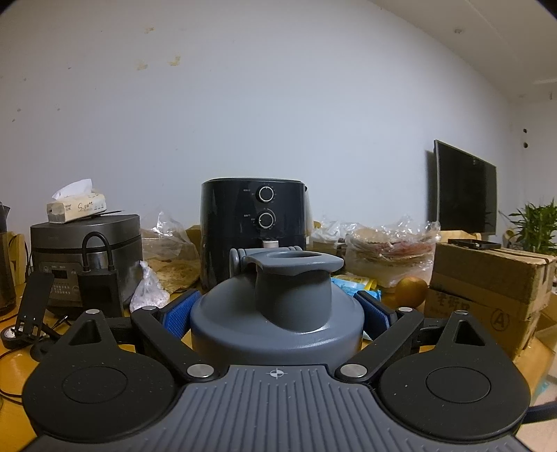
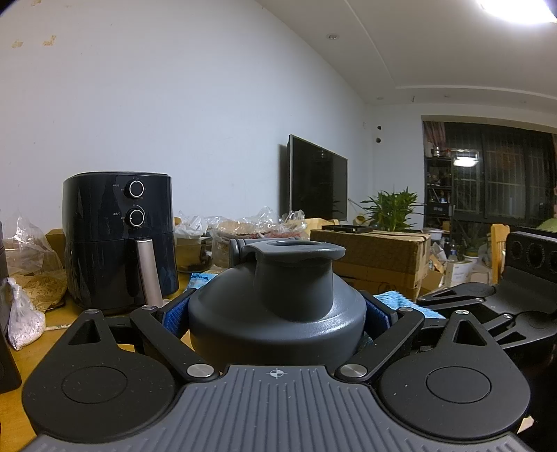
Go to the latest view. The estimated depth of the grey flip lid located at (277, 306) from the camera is 9.6 cm.
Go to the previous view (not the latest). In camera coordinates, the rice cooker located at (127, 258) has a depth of 49.5 cm.
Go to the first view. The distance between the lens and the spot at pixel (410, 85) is 124.1 cm.
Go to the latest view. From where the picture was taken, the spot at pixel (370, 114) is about 312.5 cm away.
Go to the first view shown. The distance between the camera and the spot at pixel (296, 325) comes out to 9.5 cm.
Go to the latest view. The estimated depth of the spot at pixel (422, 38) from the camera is 149.8 cm.
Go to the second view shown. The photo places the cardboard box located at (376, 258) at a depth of 45.8 cm.
